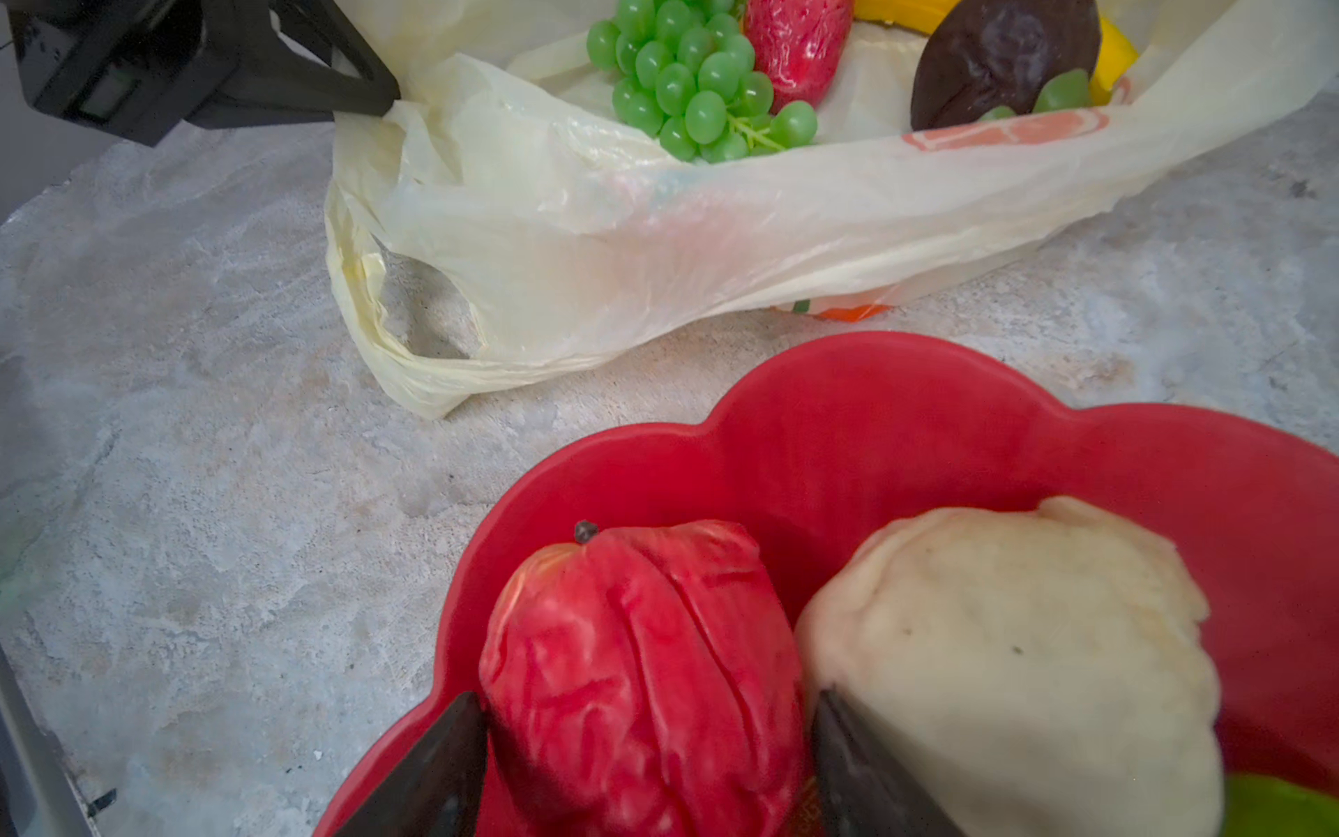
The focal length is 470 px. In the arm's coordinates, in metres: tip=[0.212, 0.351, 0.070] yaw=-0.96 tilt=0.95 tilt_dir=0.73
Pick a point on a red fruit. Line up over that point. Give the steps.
Red fruit: pixel (637, 667)
Going straight down, the gripper lands at: (640, 718)
Error right in the image ~ 0.003 m
Error up in the image ~ 0.008 m
Image right, in the arm's axes = (cos(yaw), sin(yaw)) = (cos(-0.96), sin(-0.96)) = (0.574, -0.819)
Image up, in the arm's axes = (-sin(yaw), cos(yaw)) = (0.819, 0.574)
Move = error right * image right + error up * image up = 0.003 * (0.574, -0.819) + 0.008 * (0.819, 0.574) = (0.008, 0.002) m
Target = tip + move = (0.212, 0.351) + (0.008, 0.002) = (0.220, 0.353) m
Distance to move = sqrt(0.008**2 + 0.002**2) = 0.008 m
Lined up already (within 0.02 m)? 0.008 < 0.02, so yes
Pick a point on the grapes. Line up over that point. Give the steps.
Grapes: pixel (689, 79)
Going straight down, the gripper lands at: (640, 718)
Error right in the image ~ 0.020 m
Error up in the image ~ 0.238 m
Image right, in the arm's axes = (cos(yaw), sin(yaw)) = (cos(-0.96), sin(-0.96)) = (0.574, -0.819)
Image up, in the arm's axes = (-sin(yaw), cos(yaw)) = (0.819, 0.574)
Move = error right * image right + error up * image up = 0.020 * (0.574, -0.819) + 0.238 * (0.819, 0.574) = (0.206, 0.120) m
Target = tip + move = (0.212, 0.351) + (0.206, 0.120) = (0.418, 0.471) m
Distance to move = sqrt(0.206**2 + 0.120**2) = 0.238 m
Lined up already (within 0.02 m)? 0.238 >= 0.02, so no
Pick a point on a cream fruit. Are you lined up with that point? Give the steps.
Cream fruit: pixel (1015, 653)
Going straight down, the gripper lands at: (640, 718)
Error right in the image ~ 0.067 m
Error up in the image ~ 0.009 m
Image right, in the arm's axes = (cos(yaw), sin(yaw)) = (cos(-0.96), sin(-0.96)) = (0.574, -0.819)
Image up, in the arm's axes = (-sin(yaw), cos(yaw)) = (0.819, 0.574)
Move = error right * image right + error up * image up = 0.067 * (0.574, -0.819) + 0.009 * (0.819, 0.574) = (0.046, -0.050) m
Target = tip + move = (0.212, 0.351) + (0.046, -0.050) = (0.258, 0.301) m
Distance to move = sqrt(0.046**2 + (-0.050)**2) = 0.068 m
Lined up (within 0.02 m)? 0.068 >= 0.02, so no
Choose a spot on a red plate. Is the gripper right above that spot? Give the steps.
Red plate: pixel (869, 405)
Going straight down, the gripper lands at: (640, 718)
Error right in the image ~ 0.062 m
Error up in the image ~ 0.071 m
Image right, in the arm's axes = (cos(yaw), sin(yaw)) = (cos(-0.96), sin(-0.96)) = (0.574, -0.819)
Image up, in the arm's axes = (-sin(yaw), cos(yaw)) = (0.819, 0.574)
Move = error right * image right + error up * image up = 0.062 * (0.574, -0.819) + 0.071 * (0.819, 0.574) = (0.094, -0.010) m
Target = tip + move = (0.212, 0.351) + (0.094, -0.010) = (0.306, 0.341) m
Distance to move = sqrt(0.094**2 + (-0.010)**2) = 0.095 m
Lined up (within 0.02 m)? 0.095 >= 0.02, so no
